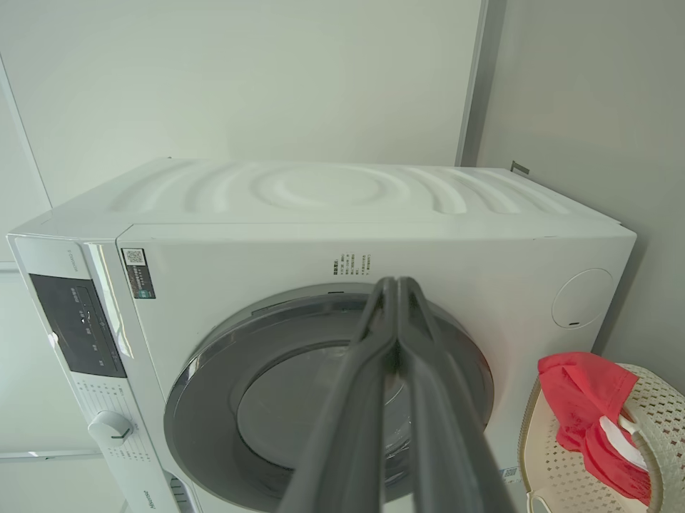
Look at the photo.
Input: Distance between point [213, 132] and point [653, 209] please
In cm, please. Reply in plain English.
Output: Measured point to point, point [213, 132] and point [653, 209] are 86.6 cm apart.
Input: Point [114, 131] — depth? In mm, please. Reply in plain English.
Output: The estimated depth of point [114, 131] from the camera is 862 mm.
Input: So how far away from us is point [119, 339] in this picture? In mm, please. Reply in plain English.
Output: From where the picture was taken, point [119, 339] is about 445 mm away.
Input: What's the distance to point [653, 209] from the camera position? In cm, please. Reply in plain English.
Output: Point [653, 209] has a depth from the camera of 43.8 cm.
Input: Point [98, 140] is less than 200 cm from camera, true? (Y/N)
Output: Y
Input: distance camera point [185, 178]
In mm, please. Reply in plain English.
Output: Point [185, 178] is at a depth of 621 mm.
